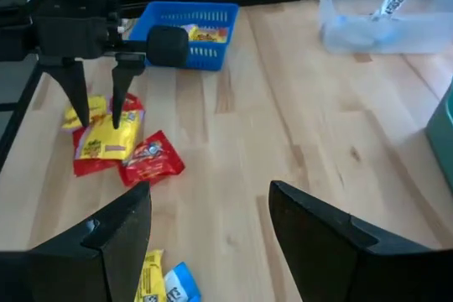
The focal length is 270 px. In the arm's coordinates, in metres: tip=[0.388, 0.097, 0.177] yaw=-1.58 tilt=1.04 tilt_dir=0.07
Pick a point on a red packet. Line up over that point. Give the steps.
Red packet: at (154, 163)
Going straight down, the gripper lands at: (228, 291)
Gap right in the image ≈ -0.076 m
Gap up in the image ≈ 0.134 m
Image right, in the arm's axes = (cos(yaw), sin(yaw)) = (cos(-1.58), sin(-1.58)) = (-0.009, -1.000)
Image up, in the arm's axes = (-sin(yaw), cos(yaw)) = (1.000, -0.009)
Move = gap right × image right + gap up × image up = -0.076 × (-0.009, -1.000) + 0.134 × (1.000, -0.009) = (0.135, 0.075) m
Goal = tip + move = (0.388, 0.097) + (0.135, 0.075) = (0.523, 0.172) m
Length of the move = √(0.135² + 0.075²) = 0.154 m
Lined up to begin with (within 0.02 m)? 0.154 ≥ 0.02, so no
